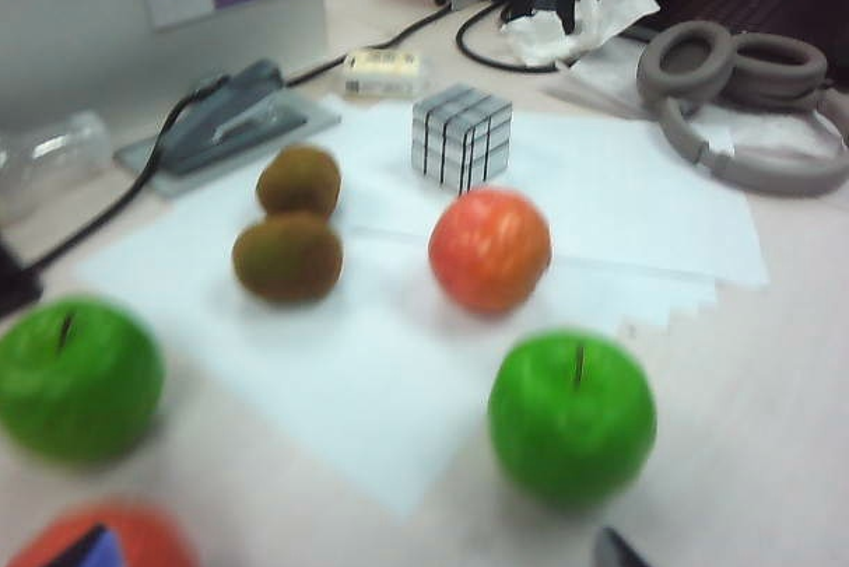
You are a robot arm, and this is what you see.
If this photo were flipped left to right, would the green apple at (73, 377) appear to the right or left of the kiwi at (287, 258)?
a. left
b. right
b.
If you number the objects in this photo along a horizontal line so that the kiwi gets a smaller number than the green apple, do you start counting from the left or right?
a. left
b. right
b.
